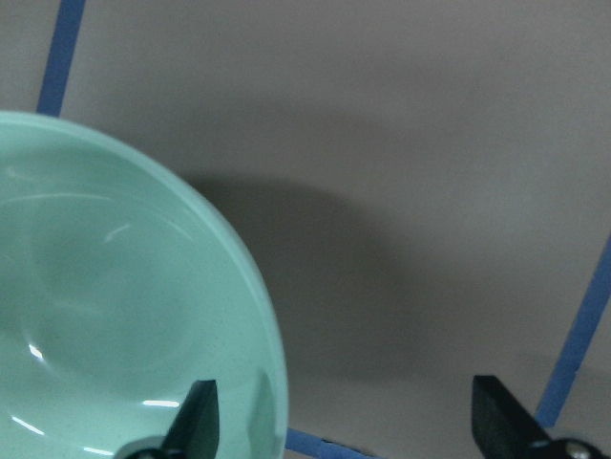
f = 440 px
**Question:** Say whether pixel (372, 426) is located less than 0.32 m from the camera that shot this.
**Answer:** yes

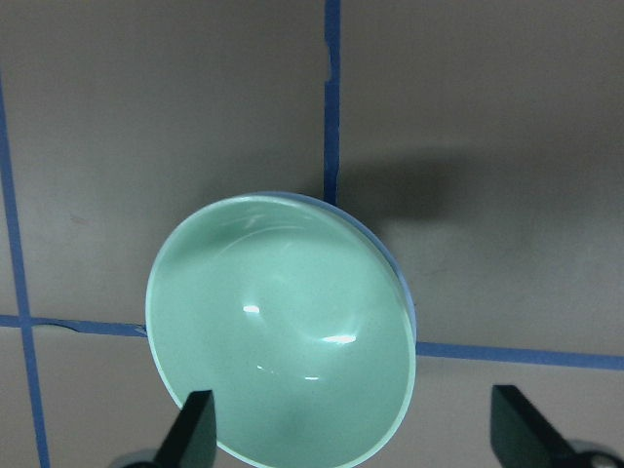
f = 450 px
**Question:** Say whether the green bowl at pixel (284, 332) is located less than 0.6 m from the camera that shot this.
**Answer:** yes

